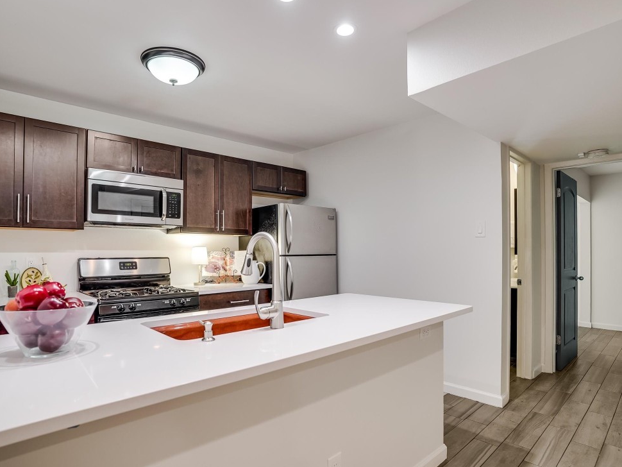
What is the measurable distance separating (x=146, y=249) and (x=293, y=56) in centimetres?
222

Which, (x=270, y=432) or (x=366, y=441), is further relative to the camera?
(x=366, y=441)

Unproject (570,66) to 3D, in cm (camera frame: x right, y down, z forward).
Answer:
(116, -75, 176)

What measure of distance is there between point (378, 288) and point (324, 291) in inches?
22.5

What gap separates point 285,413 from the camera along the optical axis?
141cm

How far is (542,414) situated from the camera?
9.28ft

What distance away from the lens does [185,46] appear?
2.28 m

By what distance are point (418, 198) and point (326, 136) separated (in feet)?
3.93

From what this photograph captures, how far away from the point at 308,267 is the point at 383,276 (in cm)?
74

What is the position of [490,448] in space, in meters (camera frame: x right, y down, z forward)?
(1.08, 1.29, 2.36)

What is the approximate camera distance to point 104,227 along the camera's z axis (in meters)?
3.33

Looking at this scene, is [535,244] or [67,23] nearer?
[67,23]

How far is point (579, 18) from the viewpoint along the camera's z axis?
1.53 m

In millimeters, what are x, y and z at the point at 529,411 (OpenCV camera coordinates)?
(1599, 1303, 2889)

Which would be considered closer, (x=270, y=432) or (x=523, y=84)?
(x=270, y=432)

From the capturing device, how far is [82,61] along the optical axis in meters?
2.43

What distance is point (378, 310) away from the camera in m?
2.02

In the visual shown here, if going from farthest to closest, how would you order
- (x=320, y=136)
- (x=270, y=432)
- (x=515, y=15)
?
(x=320, y=136)
(x=515, y=15)
(x=270, y=432)

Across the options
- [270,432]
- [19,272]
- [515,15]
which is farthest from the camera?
[19,272]

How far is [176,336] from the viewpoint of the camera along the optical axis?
1708 millimetres

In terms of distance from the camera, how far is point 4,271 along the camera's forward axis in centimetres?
283

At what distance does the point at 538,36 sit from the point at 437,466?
85.9 inches

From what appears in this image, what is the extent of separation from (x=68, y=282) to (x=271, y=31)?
8.21 ft
